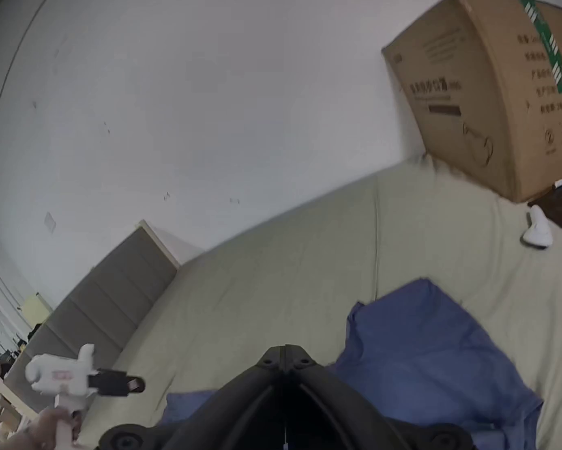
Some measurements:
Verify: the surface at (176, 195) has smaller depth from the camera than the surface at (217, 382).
No
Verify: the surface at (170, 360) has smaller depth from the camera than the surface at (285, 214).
Yes
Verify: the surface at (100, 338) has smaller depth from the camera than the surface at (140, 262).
Yes
